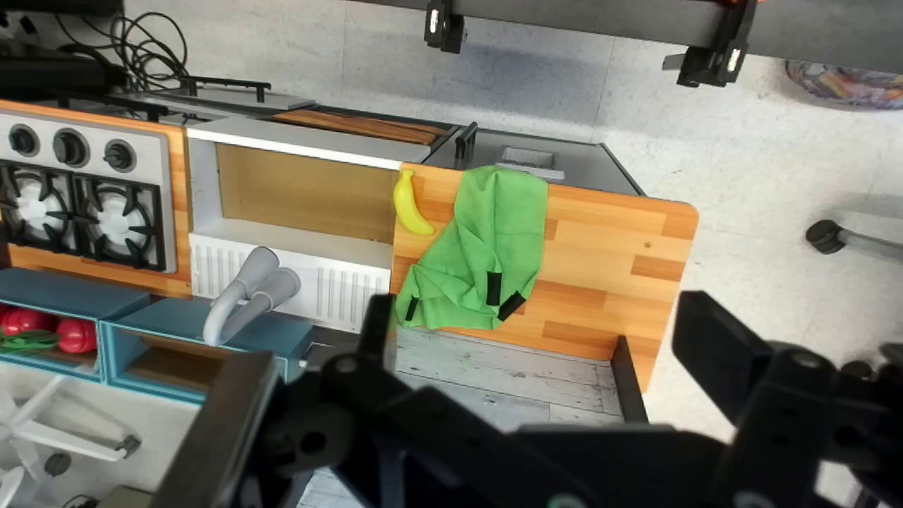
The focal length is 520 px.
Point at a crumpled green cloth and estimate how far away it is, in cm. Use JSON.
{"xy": [493, 232], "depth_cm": 68.2}
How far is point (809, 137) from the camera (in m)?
1.118
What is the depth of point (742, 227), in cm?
120.9
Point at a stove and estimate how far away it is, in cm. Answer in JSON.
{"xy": [78, 204], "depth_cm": 85.2}
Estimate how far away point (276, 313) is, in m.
0.832
